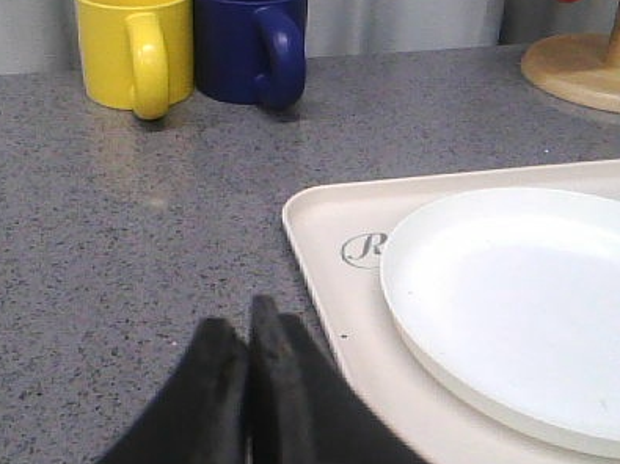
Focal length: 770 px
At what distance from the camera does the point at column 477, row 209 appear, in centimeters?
44.8 centimeters

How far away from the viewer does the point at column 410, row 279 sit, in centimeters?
40.3 centimeters

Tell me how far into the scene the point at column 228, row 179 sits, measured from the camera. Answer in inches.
19.4 inches

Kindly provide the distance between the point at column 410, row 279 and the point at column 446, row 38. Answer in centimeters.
36.3 centimeters

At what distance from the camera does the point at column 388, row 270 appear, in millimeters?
391 millimeters

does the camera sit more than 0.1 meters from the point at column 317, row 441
no

